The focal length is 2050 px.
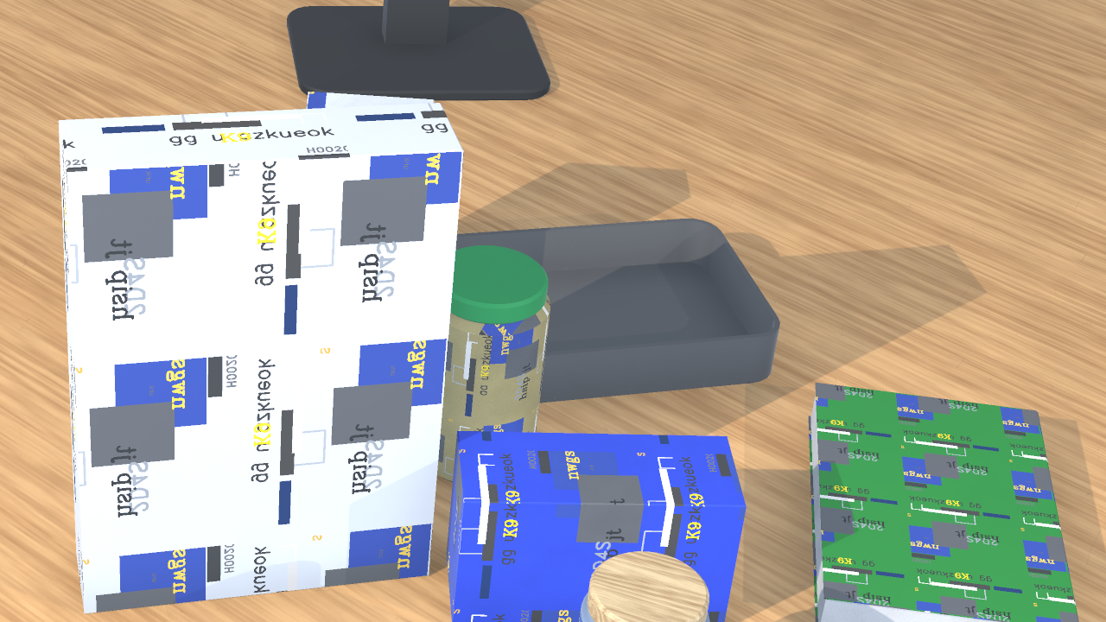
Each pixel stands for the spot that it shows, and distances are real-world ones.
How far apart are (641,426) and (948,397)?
231 mm

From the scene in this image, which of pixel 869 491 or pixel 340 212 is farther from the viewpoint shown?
pixel 869 491

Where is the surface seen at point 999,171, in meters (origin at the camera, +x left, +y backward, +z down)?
(-0.382, -1.753, -0.120)

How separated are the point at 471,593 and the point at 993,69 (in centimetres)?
94.5

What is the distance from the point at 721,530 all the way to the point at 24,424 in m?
0.47

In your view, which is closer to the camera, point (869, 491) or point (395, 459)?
point (395, 459)

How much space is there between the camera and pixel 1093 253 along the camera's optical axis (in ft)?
5.42

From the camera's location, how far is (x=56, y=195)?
5.157 feet

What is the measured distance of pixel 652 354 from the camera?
1.41 meters

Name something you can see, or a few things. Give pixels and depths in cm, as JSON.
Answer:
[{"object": "monitor", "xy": [416, 52], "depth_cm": 181.3}, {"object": "jar", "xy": [493, 346], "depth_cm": 125.6}]

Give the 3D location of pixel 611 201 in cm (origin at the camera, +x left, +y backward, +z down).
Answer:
(-4.7, -164.6, -8.8)

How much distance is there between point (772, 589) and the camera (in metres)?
1.27

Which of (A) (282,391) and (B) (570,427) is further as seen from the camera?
(B) (570,427)

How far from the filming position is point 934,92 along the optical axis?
1.87 m

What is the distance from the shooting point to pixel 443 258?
3.669ft

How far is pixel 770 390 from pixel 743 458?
3.35 inches

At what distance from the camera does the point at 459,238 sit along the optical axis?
4.931 feet

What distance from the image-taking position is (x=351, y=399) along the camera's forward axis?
1.16 metres
